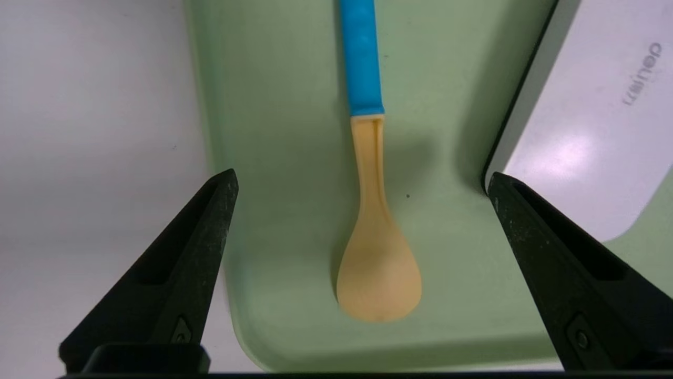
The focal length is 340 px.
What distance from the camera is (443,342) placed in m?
0.177

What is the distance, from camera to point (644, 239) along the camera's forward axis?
168 mm

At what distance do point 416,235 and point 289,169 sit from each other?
6.9 cm

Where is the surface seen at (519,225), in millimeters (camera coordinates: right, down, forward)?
(56, 10, 104)

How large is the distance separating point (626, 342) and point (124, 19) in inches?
8.03

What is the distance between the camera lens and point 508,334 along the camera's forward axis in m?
0.177

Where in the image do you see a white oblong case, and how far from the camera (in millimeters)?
[588,131], 128 millimeters

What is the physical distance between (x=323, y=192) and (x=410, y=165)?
0.044 meters

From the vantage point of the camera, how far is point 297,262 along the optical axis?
0.169 meters

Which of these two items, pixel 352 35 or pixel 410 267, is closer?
pixel 352 35

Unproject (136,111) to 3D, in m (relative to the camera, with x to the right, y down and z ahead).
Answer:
(-0.093, -0.038, 0.158)

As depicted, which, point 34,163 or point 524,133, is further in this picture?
point 34,163

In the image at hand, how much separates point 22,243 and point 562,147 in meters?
0.252

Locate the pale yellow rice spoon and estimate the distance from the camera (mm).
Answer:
[376, 252], 161 mm

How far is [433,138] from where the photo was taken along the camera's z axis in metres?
0.159

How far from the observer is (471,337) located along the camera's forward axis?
0.177 m

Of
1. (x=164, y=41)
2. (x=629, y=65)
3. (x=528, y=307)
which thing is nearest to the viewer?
(x=629, y=65)

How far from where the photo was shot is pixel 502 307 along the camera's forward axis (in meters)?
0.174

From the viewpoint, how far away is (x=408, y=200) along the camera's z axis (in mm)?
164
